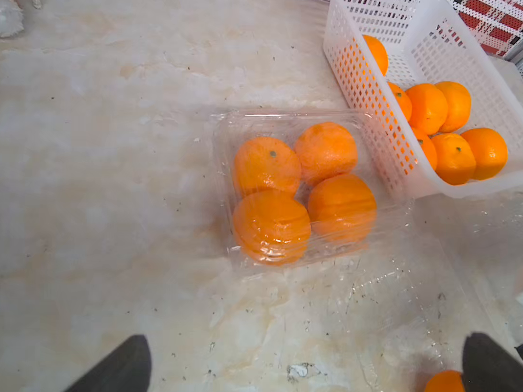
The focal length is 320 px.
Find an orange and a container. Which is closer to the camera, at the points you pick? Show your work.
Orange: pixel (270, 222), depth: about 27.2 cm
Container: pixel (238, 126), depth: about 39.6 cm
Depths: 27.2 < 39.6
Closer: orange
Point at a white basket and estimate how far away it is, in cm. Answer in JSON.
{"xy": [385, 8], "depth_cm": 54.5}
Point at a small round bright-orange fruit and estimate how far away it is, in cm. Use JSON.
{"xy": [340, 204], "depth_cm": 33.6}
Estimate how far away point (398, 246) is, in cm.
40.6
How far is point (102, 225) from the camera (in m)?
0.287
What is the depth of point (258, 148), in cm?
32.5
